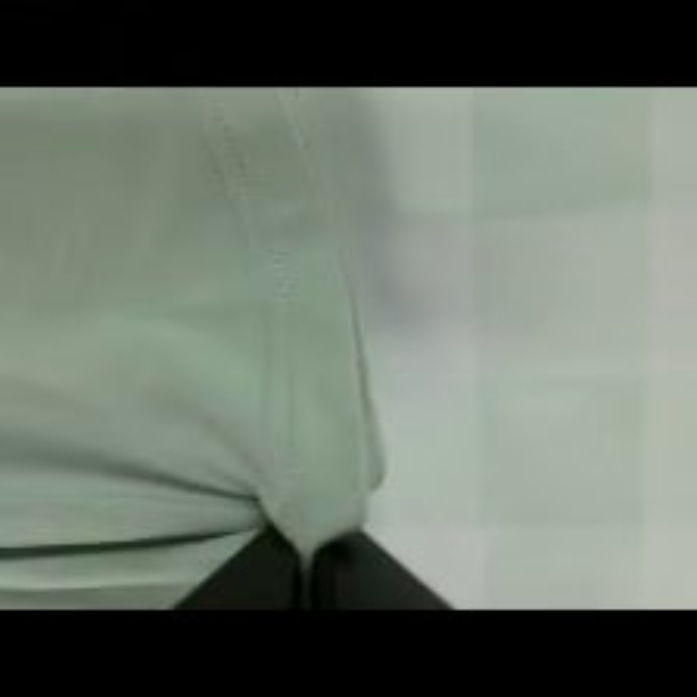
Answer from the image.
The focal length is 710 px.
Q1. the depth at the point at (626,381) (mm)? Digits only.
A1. 188

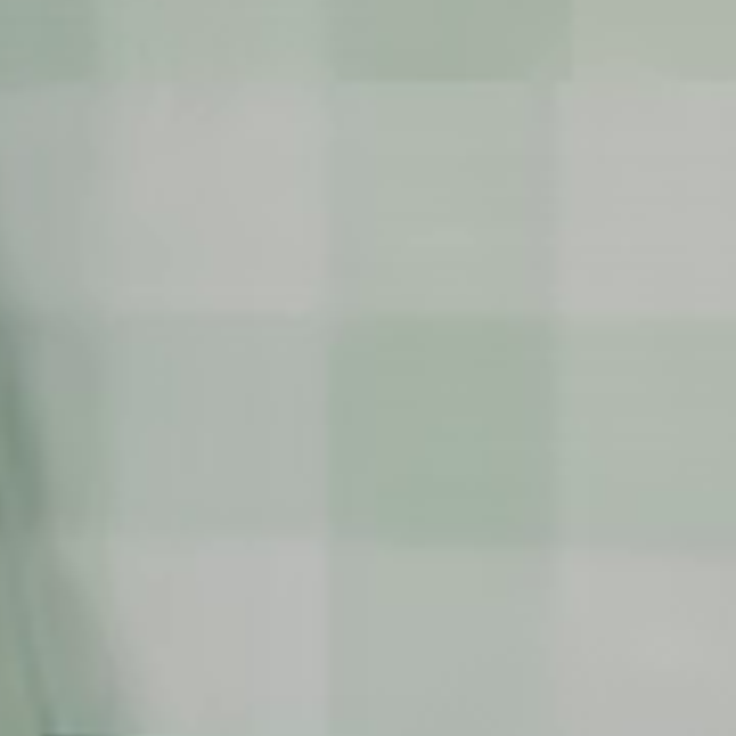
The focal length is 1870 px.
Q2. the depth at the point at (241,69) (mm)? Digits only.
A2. 340

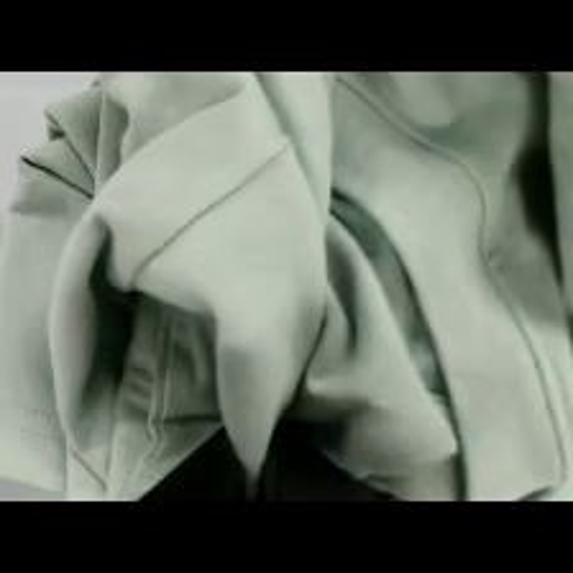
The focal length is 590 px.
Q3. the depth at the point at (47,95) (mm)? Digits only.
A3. 199

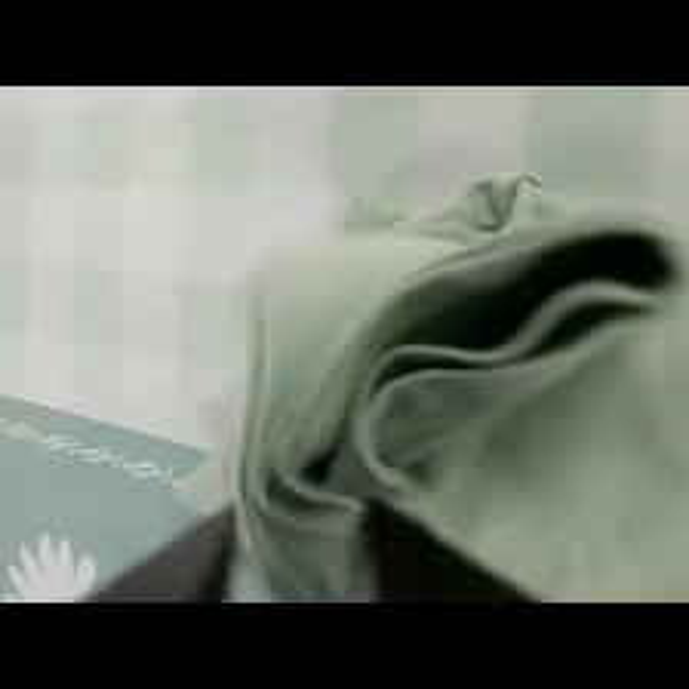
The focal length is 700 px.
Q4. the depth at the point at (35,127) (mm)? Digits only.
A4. 373

